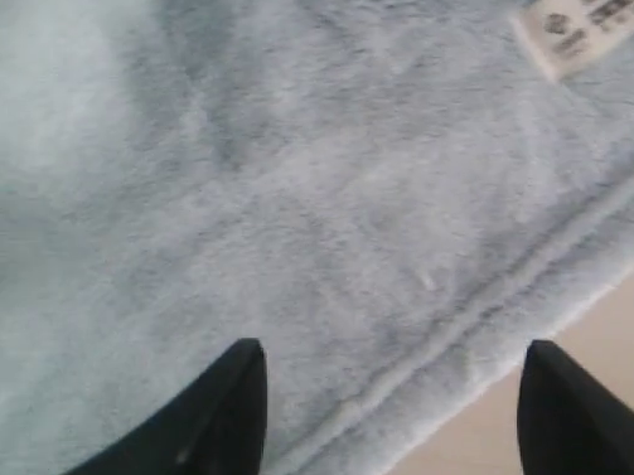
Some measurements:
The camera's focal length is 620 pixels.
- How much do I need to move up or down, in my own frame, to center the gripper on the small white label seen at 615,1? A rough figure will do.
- Should be 69 mm up.
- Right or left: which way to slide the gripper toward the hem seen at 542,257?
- I'm going with right.
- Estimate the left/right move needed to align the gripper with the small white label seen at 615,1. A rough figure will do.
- About 57 mm to the right, I think.
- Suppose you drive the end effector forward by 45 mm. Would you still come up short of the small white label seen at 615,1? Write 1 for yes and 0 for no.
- 1
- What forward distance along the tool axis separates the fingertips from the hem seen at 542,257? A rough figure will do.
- About 58 mm.
